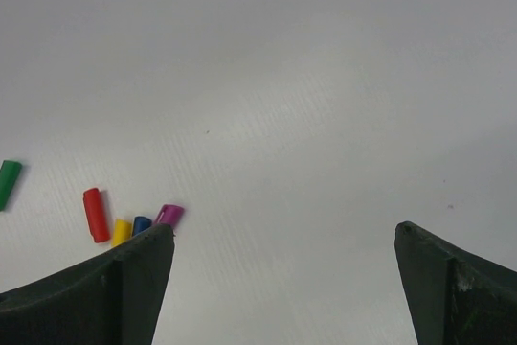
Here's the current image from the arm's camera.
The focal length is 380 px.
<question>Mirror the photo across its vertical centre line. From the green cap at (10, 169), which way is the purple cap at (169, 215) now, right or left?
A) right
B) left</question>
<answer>B</answer>
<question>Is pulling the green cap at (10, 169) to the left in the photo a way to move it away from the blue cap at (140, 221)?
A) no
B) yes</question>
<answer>B</answer>
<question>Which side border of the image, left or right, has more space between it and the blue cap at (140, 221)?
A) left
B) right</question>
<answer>B</answer>
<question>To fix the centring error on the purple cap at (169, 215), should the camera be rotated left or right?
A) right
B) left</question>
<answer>B</answer>
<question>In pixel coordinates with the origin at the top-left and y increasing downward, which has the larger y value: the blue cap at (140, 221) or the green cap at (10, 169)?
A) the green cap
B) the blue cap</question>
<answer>B</answer>
